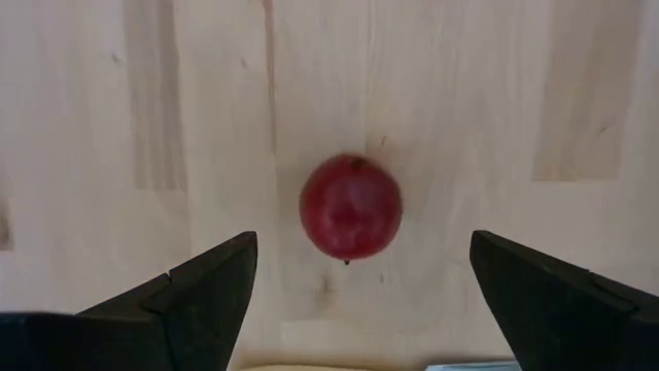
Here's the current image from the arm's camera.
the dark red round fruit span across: 0.047 m
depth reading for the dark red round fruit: 0.144 m
